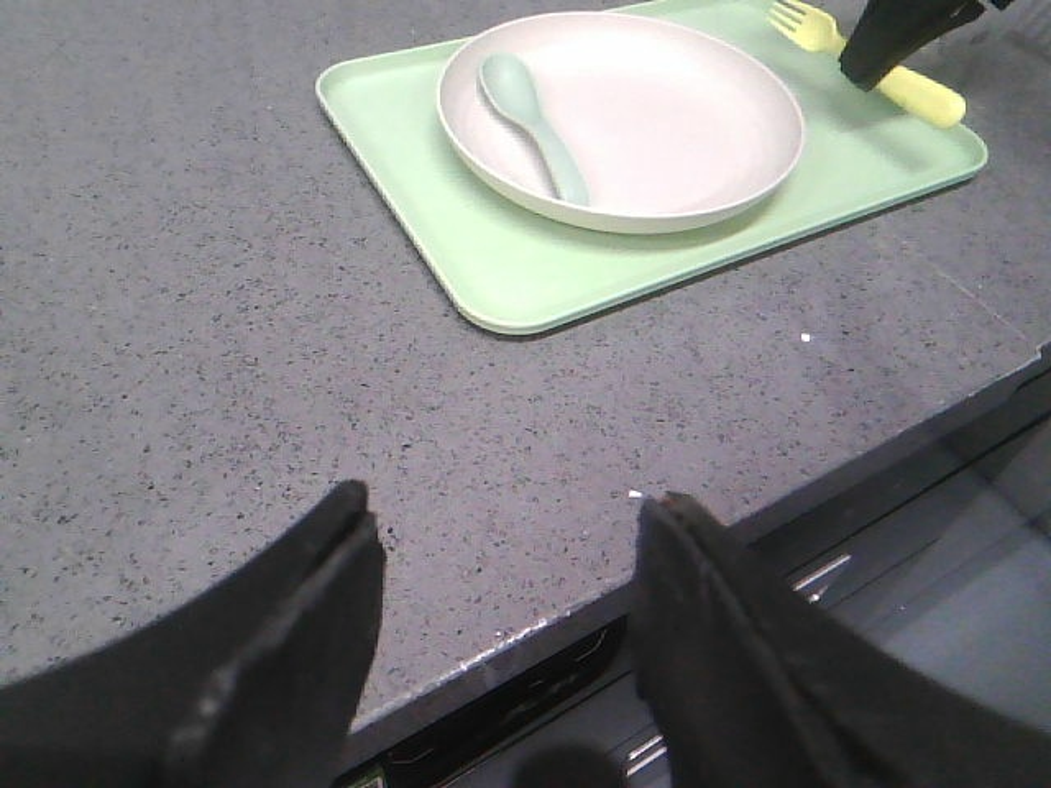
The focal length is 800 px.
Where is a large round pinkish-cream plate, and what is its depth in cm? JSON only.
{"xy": [680, 130], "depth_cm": 51.9}
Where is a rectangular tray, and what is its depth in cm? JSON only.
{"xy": [519, 271], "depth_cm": 42.5}
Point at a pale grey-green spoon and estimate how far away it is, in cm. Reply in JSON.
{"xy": [504, 77], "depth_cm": 51.1}
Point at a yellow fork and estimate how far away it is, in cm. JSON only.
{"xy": [812, 28], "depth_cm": 55.3}
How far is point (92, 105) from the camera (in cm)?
50.2
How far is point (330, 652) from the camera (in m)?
0.09
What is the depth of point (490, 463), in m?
0.35
